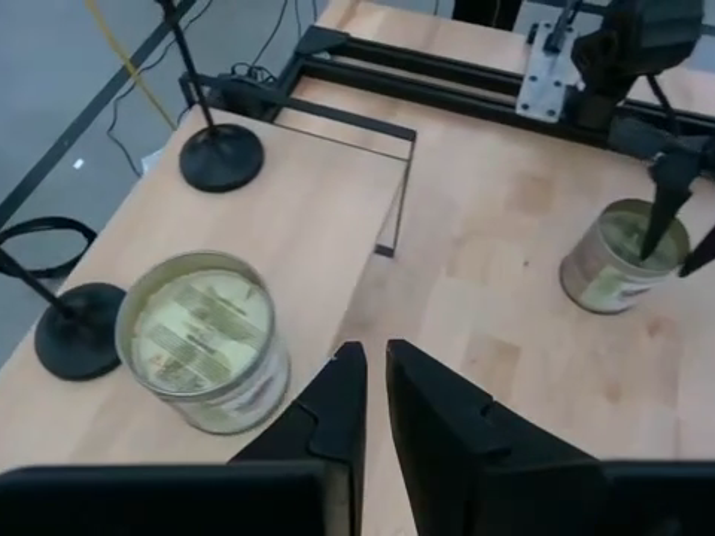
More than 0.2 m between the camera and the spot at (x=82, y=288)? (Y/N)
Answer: Y
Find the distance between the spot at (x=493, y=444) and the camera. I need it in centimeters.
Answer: 6.2 cm
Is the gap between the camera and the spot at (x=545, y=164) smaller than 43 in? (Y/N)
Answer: Y
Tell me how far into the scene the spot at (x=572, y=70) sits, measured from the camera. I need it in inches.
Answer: 25.1 in
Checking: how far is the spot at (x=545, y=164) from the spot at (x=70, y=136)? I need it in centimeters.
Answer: 174.7 cm
